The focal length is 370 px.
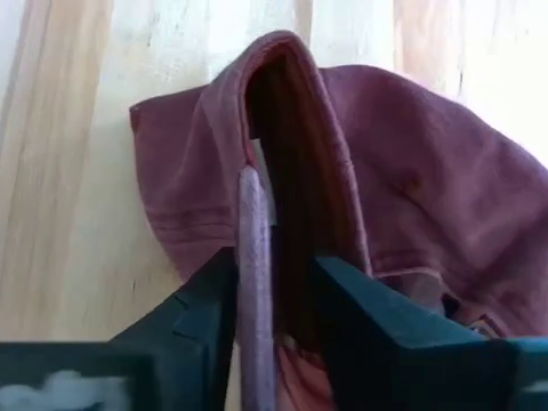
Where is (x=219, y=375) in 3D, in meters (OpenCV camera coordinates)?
(-0.011, 0.033, 0.071)

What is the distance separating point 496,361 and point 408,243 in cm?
9.8

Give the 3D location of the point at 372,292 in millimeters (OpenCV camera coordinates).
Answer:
(20, 18, 77)

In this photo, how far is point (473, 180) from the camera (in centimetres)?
13.6

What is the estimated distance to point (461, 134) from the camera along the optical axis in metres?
0.139

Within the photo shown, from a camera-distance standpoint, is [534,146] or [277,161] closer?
[277,161]

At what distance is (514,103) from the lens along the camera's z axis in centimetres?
20.8

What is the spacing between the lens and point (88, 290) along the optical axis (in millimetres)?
135

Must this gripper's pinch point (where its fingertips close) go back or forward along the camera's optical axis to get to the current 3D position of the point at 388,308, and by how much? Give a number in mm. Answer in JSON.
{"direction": "back", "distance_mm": 39}

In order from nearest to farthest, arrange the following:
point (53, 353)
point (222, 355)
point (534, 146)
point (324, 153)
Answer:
point (53, 353) → point (222, 355) → point (324, 153) → point (534, 146)

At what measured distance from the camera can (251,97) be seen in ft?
0.370

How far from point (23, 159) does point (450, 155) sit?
16.1cm

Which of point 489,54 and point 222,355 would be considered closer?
point 222,355

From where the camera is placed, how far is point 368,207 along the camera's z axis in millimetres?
138

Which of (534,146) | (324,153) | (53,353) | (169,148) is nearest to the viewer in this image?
(53,353)

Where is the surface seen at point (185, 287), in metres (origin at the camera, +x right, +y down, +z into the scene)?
(-0.019, 0.017, 0.077)

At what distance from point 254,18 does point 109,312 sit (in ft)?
0.478

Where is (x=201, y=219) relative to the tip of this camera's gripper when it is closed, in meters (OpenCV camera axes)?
(-0.027, -0.014, 0.014)

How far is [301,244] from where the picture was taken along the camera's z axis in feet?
0.366

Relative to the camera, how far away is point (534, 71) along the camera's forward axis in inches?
8.52

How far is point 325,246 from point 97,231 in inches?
3.52

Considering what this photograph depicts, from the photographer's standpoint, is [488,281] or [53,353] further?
[488,281]

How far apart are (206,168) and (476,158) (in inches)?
3.78

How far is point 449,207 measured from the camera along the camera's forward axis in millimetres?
135

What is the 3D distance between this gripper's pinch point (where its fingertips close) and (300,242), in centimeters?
1.0

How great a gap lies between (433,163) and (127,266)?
0.120m

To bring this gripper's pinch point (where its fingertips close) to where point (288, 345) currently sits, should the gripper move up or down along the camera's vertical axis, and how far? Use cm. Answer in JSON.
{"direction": "down", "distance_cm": 2.2}
